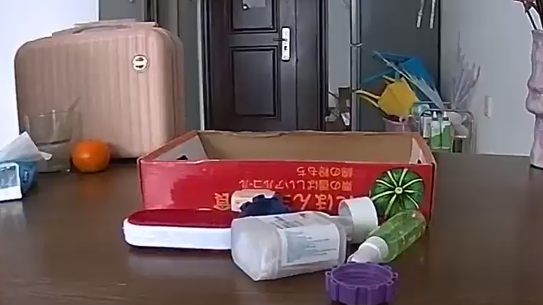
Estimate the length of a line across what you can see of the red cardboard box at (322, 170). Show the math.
Actual size ≈ 31.8 cm
Edge pixels: (139, 166), (434, 174)
Apparent size = √((434 - 139)² + (174 - 166)²) = 295 px
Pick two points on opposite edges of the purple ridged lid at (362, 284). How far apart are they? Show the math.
Actual size ≈ 5.1 cm
Edge pixels: (326, 283), (395, 286)
Apparent size = √((395 - 326)² + (286 - 283)²) = 69 px
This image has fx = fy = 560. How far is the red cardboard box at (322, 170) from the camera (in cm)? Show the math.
Depth = focal length × actual size / apparent size = 560 × 31.8 / 295 = 60.4 cm
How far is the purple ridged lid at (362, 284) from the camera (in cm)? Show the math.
Depth = focal length × actual size / apparent size = 560 × 5.1 / 69 = 41.4 cm
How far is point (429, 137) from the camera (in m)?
2.306
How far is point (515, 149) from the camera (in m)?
1.794
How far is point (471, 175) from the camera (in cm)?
82.6
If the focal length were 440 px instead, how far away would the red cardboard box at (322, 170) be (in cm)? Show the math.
Depth = focal length × actual size / apparent size = 440 × 31.8 / 295 = 47.4 cm
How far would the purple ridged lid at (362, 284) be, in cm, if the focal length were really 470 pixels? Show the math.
Depth = focal length × actual size / apparent size = 470 × 5.1 / 69 = 34.7 cm
